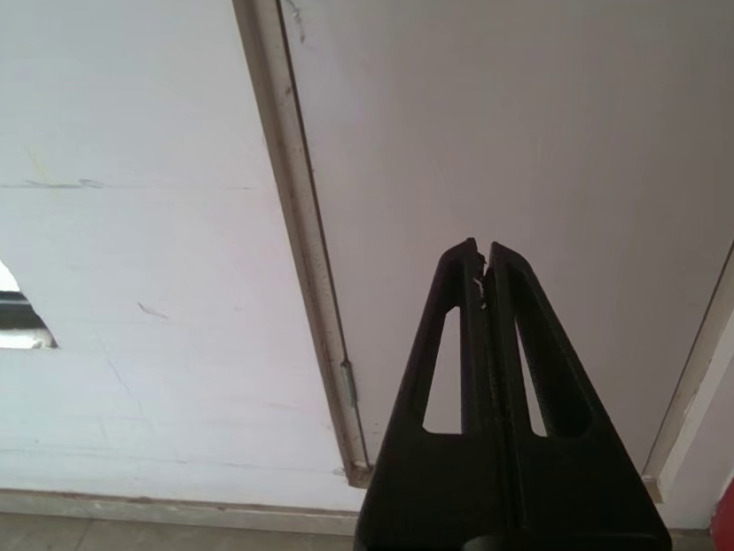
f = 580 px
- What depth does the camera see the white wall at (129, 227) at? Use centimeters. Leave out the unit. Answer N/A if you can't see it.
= 73.0
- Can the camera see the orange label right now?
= no
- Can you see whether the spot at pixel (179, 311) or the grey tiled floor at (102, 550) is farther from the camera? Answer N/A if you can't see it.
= grey tiled floor at (102, 550)
